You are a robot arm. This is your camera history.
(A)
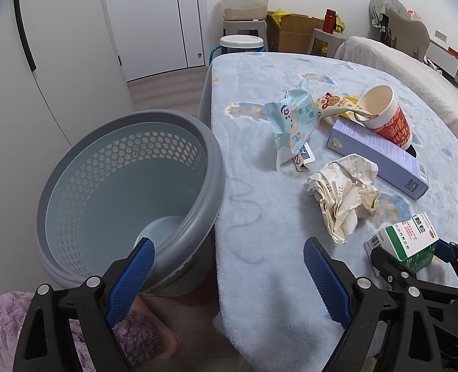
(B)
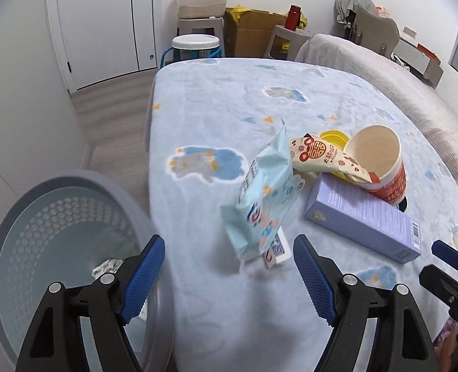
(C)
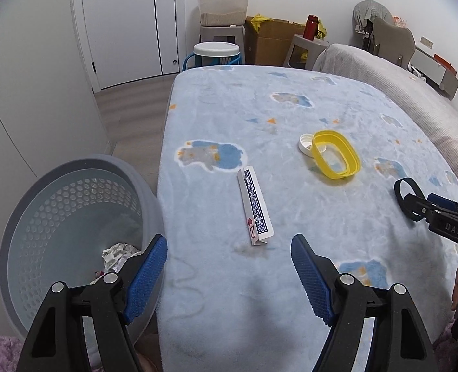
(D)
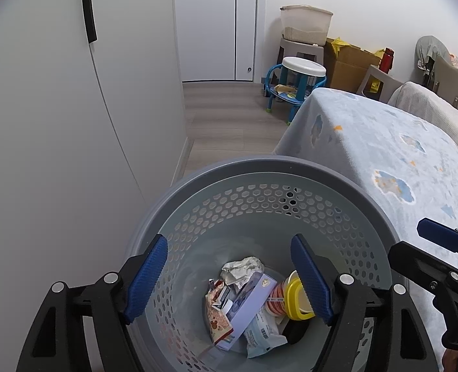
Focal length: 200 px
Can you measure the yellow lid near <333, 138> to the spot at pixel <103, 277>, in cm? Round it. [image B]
28 cm
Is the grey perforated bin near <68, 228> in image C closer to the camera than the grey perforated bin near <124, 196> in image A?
yes
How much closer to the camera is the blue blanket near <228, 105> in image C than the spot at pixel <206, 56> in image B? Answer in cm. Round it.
58 cm
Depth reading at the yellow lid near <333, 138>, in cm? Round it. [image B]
24 cm
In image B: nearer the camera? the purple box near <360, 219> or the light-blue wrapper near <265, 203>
the light-blue wrapper
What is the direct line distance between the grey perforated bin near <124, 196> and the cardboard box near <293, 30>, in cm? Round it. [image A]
153 cm
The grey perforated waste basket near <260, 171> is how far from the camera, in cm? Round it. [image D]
23 cm
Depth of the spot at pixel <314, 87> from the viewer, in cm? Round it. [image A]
34 cm
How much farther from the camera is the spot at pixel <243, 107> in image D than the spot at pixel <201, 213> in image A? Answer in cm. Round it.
113 cm
